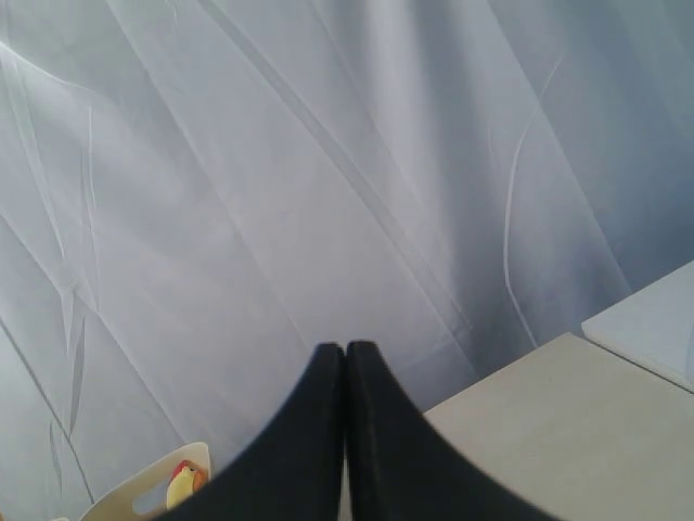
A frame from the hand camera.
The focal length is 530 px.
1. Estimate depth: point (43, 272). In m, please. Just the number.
0.823
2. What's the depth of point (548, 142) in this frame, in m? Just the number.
0.876
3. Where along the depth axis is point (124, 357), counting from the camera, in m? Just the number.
0.857
